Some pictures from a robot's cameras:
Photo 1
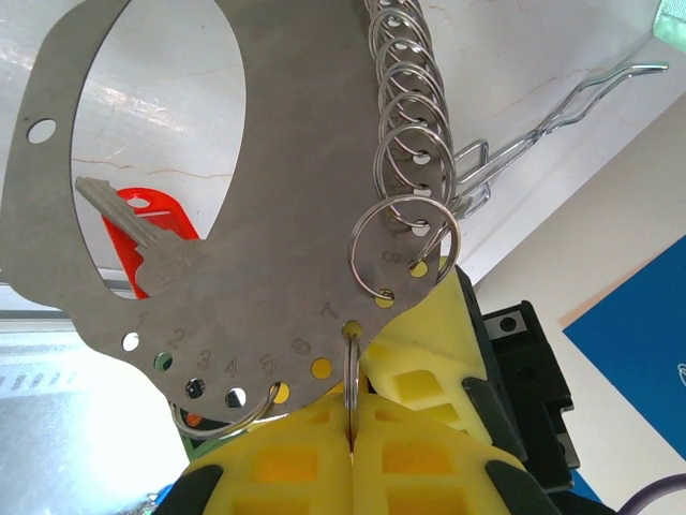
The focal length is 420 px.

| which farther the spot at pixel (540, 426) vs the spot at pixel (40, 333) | spot at pixel (40, 333) |
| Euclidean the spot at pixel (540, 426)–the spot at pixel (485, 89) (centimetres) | 25.5 |
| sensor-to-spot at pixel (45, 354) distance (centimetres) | 27.1 |
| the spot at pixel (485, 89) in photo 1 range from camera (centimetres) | 31.0 |
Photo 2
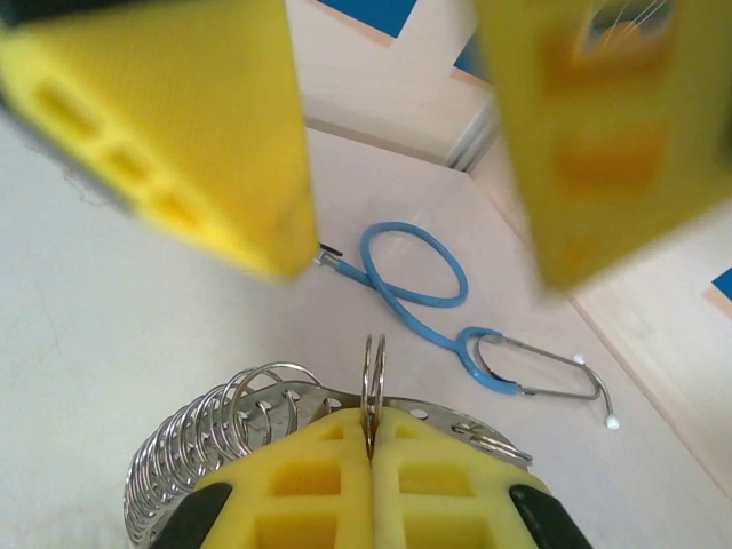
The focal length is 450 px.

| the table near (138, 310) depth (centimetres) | 27.2 |
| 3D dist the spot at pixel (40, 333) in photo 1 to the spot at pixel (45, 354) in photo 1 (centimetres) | 2.4 |
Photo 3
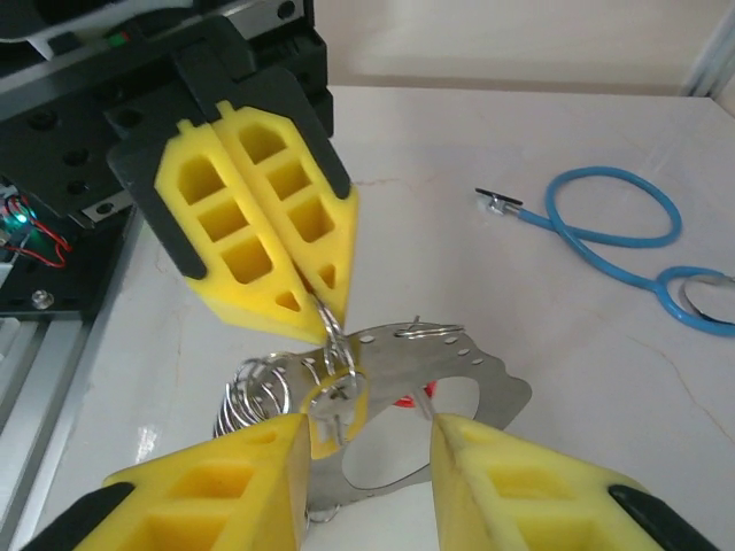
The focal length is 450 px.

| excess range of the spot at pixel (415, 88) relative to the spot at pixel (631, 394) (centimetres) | 27.0 |
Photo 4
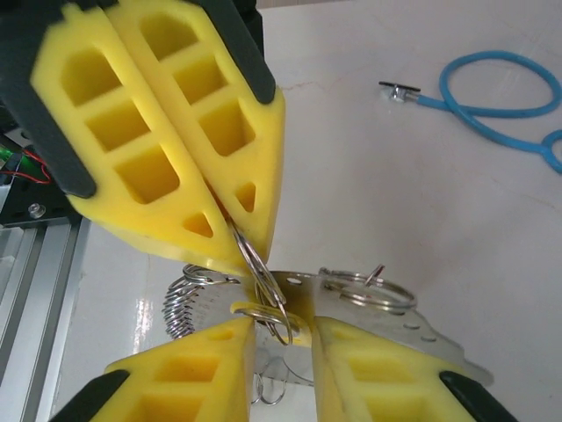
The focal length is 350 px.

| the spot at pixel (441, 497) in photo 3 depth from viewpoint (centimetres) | 8.3 |
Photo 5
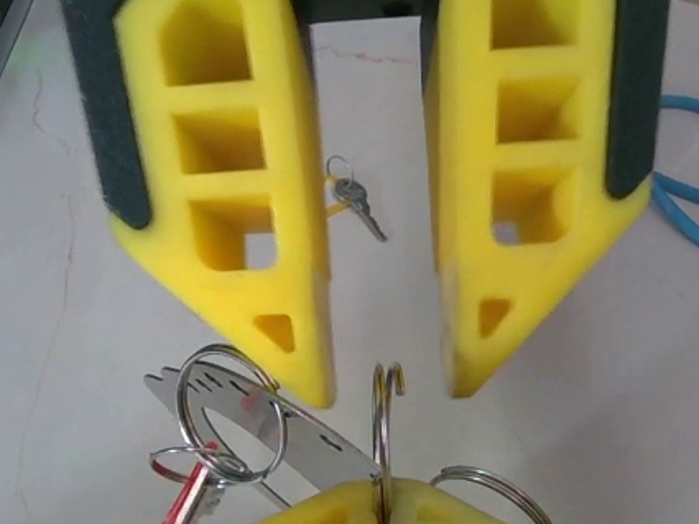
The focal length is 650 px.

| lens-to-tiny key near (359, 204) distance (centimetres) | 33.7 |
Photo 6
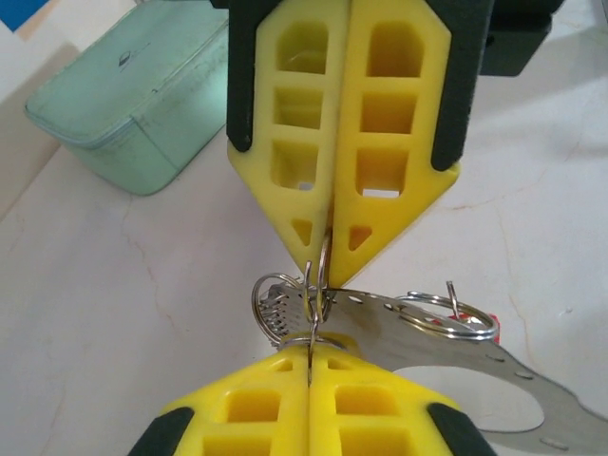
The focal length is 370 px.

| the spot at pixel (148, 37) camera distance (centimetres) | 45.9 |
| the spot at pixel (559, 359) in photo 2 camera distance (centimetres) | 47.1 |
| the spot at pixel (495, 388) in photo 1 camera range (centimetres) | 10.5 |
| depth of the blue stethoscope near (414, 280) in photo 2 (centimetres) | 44.5 |
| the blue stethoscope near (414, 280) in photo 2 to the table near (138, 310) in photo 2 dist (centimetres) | 25.6 |
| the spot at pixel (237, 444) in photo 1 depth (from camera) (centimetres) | 6.9 |
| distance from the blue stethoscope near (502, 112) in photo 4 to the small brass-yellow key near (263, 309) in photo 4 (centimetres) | 38.4 |
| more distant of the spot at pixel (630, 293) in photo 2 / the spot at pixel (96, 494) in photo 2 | spot at pixel (630, 293) in photo 2 |
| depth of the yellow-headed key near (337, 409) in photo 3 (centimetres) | 12.8 |
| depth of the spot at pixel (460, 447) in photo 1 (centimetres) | 6.7 |
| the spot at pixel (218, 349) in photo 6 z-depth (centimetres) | 28.9 |
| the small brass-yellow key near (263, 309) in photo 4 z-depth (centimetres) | 9.4 |
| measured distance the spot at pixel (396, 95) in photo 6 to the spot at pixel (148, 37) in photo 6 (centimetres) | 48.7 |
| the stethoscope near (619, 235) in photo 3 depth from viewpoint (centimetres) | 42.0 |
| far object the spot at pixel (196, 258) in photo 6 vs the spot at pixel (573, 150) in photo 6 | spot at pixel (196, 258) in photo 6 |
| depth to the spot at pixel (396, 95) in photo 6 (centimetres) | 7.4 |
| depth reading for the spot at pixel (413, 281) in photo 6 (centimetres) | 26.8 |
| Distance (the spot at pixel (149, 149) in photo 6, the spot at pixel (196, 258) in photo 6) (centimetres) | 13.6 |
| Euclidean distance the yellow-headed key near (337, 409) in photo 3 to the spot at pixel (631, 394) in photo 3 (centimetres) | 27.0 |
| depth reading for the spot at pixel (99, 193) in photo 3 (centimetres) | 14.0 |
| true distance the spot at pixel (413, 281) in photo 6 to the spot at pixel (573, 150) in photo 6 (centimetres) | 16.2 |
